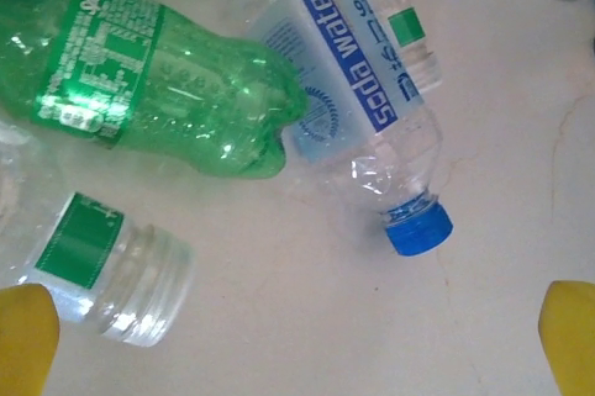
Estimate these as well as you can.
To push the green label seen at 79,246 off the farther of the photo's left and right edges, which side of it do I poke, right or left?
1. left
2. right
1. left
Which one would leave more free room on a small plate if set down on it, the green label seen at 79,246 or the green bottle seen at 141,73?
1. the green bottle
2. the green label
2. the green label
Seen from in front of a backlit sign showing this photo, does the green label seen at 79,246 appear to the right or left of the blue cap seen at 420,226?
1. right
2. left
2. left
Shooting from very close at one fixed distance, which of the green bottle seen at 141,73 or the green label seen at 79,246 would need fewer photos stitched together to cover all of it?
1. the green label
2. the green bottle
1. the green label
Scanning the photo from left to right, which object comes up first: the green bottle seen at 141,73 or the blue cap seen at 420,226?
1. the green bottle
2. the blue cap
1. the green bottle
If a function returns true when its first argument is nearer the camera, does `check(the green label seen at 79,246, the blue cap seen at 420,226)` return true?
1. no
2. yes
2. yes
